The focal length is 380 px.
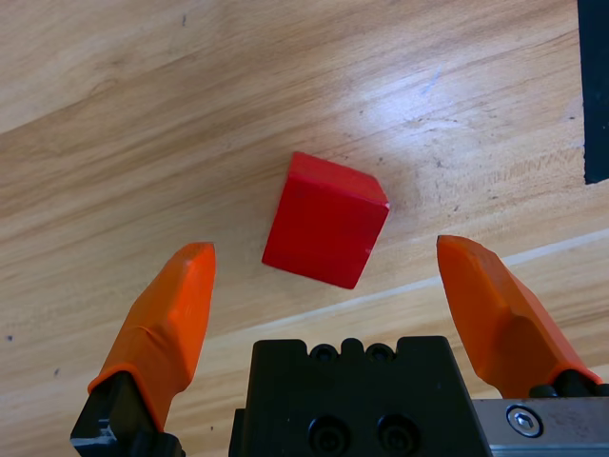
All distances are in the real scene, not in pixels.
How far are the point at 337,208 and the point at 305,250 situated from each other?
0.02 metres

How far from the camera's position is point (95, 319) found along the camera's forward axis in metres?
0.21

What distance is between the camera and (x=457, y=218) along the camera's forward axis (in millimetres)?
183

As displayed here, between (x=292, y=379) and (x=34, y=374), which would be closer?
(x=292, y=379)

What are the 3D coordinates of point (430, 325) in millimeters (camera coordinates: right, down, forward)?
(71, 53, 210)

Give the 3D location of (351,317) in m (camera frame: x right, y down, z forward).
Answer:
(0.027, 0.048, 0.209)

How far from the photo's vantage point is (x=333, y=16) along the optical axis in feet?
0.49

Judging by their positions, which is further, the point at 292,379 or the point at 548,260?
the point at 548,260

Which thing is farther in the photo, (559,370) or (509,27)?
(509,27)

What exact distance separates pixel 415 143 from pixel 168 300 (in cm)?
12.4

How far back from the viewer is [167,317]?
96mm

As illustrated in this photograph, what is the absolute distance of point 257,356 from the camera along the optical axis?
72 millimetres

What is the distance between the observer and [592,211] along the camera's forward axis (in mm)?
180

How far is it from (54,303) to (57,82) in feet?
0.40

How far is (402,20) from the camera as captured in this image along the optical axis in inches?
5.84

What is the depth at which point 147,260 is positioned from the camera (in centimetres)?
19.8

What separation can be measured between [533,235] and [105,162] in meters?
0.21
